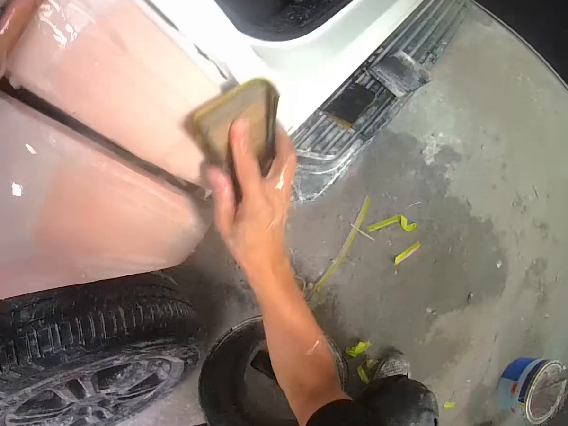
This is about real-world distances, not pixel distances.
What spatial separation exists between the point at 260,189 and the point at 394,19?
53.9cm

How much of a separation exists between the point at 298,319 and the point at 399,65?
1.947ft

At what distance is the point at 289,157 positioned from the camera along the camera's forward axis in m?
0.296

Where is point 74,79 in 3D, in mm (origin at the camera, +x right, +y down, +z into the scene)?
(-137, -97, 146)

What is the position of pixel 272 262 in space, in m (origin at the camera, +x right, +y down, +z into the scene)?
(-0.012, 0.055, 0.322)

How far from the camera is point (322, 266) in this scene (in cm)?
87.5

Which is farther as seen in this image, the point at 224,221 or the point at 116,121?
the point at 224,221

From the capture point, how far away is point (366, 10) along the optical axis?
47.8 cm

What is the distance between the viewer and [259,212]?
0.282 metres

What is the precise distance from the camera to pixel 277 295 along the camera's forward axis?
33.1cm

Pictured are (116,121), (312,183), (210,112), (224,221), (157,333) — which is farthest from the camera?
(312,183)

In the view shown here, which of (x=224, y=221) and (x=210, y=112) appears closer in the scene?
(x=210, y=112)

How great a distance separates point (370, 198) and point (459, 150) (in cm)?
39.0

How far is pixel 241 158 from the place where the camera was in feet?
0.872

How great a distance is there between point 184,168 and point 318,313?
66.2cm

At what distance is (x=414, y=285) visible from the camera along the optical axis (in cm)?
78.4

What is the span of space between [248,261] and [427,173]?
799 millimetres

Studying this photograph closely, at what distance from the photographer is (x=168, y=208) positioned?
0.311m

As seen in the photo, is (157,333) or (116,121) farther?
(157,333)

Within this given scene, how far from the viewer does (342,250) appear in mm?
882

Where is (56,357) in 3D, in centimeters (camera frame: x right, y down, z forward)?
(-32.1, 21.9, 29.1)

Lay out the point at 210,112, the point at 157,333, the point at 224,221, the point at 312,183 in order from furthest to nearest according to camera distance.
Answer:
1. the point at 312,183
2. the point at 157,333
3. the point at 224,221
4. the point at 210,112

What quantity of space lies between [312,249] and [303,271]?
0.077 metres
